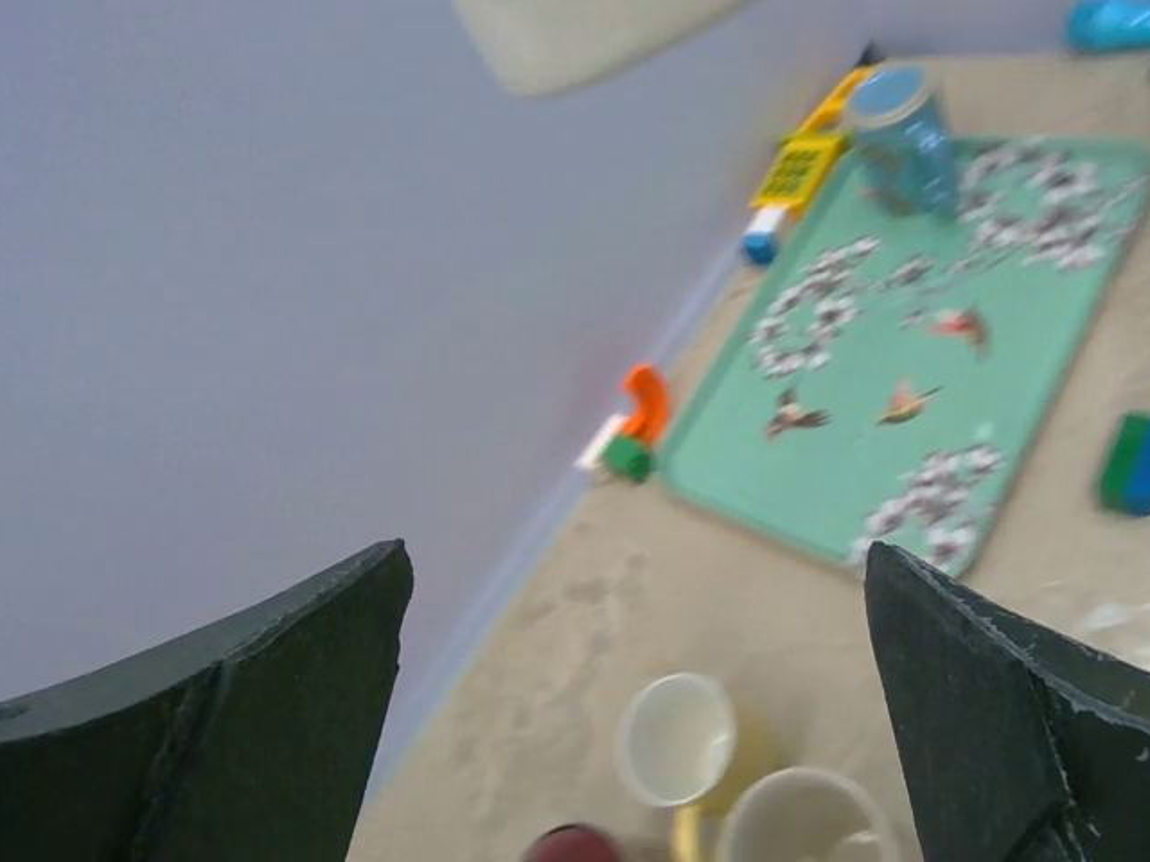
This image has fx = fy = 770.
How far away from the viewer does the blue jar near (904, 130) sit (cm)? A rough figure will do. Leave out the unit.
67
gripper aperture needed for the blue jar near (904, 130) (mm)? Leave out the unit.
77
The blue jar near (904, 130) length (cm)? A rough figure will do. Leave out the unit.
13
